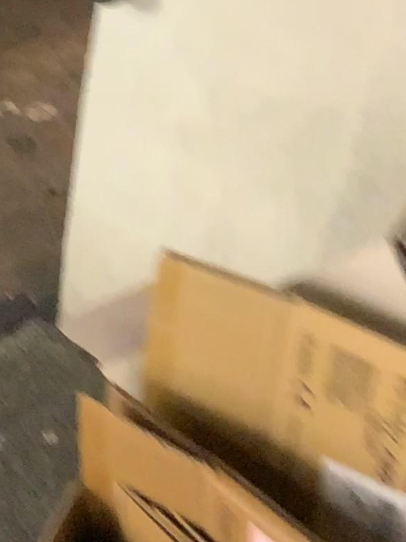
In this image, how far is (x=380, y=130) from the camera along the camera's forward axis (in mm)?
1644

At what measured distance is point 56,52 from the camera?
355 centimetres

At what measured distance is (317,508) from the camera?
3.34ft

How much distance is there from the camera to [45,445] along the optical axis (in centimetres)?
204

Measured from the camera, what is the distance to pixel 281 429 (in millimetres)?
1012

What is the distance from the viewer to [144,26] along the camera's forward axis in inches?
75.0

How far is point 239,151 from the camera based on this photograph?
187 centimetres

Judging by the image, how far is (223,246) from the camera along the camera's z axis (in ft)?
6.43

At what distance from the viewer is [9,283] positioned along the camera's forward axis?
2678 mm
